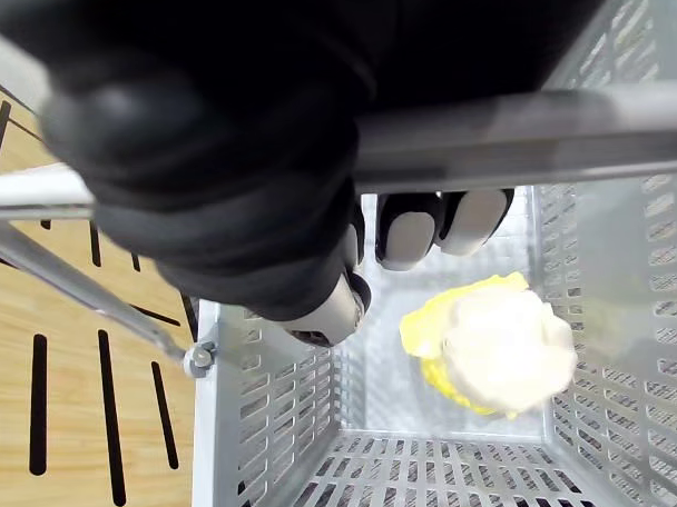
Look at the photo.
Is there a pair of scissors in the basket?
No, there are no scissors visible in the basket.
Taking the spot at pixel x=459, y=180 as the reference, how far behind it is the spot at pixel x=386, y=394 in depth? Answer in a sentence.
The offset in depth of the spot at pixel x=386, y=394 relative to the spot at pixel x=459, y=180 is 260 millimetres.
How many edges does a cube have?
Twelve edges
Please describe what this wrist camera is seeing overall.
A black robotic hand with pale fingertips reaches over a grey basket with slotted sides. A crumpled-looking yellow and white item lies in the basket. To the left is a light wooden surface with dark slots.
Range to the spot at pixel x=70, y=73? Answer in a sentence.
In this image, the depth of the spot at pixel x=70, y=73 is roughly 39 millimetres.
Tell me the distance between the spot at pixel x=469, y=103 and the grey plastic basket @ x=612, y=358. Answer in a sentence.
As the crow flies, the spot at pixel x=469, y=103 to the grey plastic basket @ x=612, y=358 is 207 millimetres.
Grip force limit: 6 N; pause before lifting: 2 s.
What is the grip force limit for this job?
The grip force limit is 6 N.
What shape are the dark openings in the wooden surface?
They are long, narrow slots.
